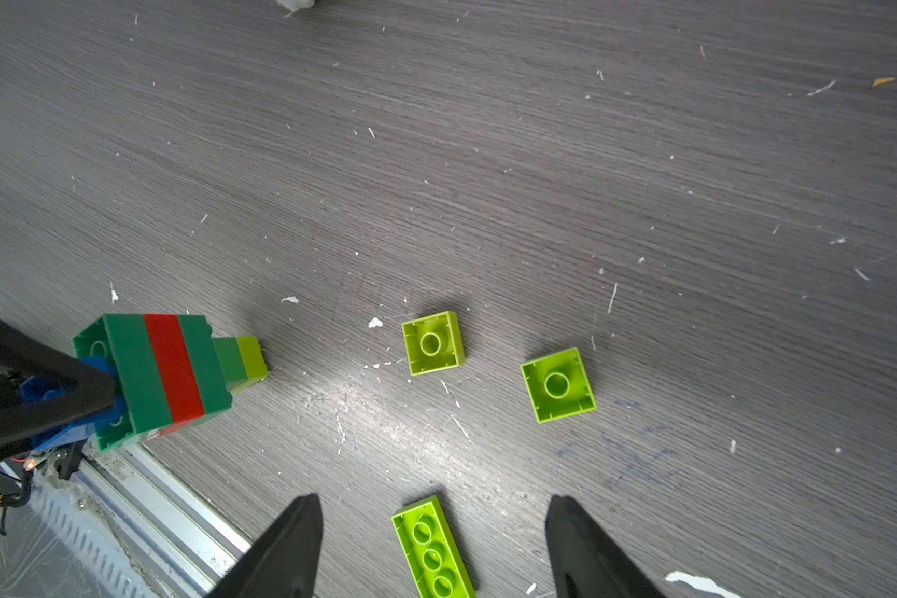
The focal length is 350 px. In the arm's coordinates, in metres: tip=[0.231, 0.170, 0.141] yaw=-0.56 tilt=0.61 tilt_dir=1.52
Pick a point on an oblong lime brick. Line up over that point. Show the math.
Oblong lime brick: at (433, 559)
Where the gripper would land: (511, 414)
Error right in the image ~ -0.049 m
Error up in the image ~ -0.090 m
Image right, in the arm's axes = (cos(yaw), sin(yaw)) = (cos(-0.56), sin(-0.56)) = (0.847, -0.531)
Image up, in the arm's axes = (-sin(yaw), cos(yaw)) = (0.531, 0.847)
Move = error right * image right + error up * image up = -0.049 * (0.847, -0.531) + (-0.090) * (0.531, 0.847) = (-0.089, -0.050) m
Target = tip + move = (0.231, 0.170) + (-0.089, -0.050) = (0.142, 0.120) m
Length of the move = sqrt((-0.089)**2 + (-0.050)**2) = 0.102 m
Lined up to begin with (within 0.02 m)? 0.102 >= 0.02, so no
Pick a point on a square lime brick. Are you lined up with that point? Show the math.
Square lime brick: at (433, 343)
Where the gripper would land: (511, 414)
Error right in the image ~ -0.045 m
Error up in the image ~ 0.041 m
Image right, in the arm's axes = (cos(yaw), sin(yaw)) = (cos(-0.56), sin(-0.56)) = (0.847, -0.531)
Image up, in the arm's axes = (-sin(yaw), cos(yaw)) = (0.531, 0.847)
Move = error right * image right + error up * image up = -0.045 * (0.847, -0.531) + 0.041 * (0.531, 0.847) = (-0.016, 0.059) m
Target = tip + move = (0.231, 0.170) + (-0.016, 0.059) = (0.215, 0.229) m
Length of the move = sqrt((-0.016)**2 + 0.059**2) = 0.061 m
Lined up (within 0.02 m)? 0.061 >= 0.02, so no
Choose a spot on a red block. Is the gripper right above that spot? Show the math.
Red block: at (170, 371)
Where the gripper would land: (511, 414)
Error right in the image ~ -0.187 m
Error up in the image ~ 0.025 m
Image right, in the arm's axes = (cos(yaw), sin(yaw)) = (cos(-0.56), sin(-0.56)) = (0.847, -0.531)
Image up, in the arm's axes = (-sin(yaw), cos(yaw)) = (0.531, 0.847)
Move = error right * image right + error up * image up = -0.187 * (0.847, -0.531) + 0.025 * (0.531, 0.847) = (-0.145, 0.120) m
Target = tip + move = (0.231, 0.170) + (-0.145, 0.120) = (0.086, 0.290) m
Length of the move = sqrt((-0.145)**2 + 0.120**2) = 0.188 m
Lined up (within 0.02 m)? 0.188 >= 0.02, so no
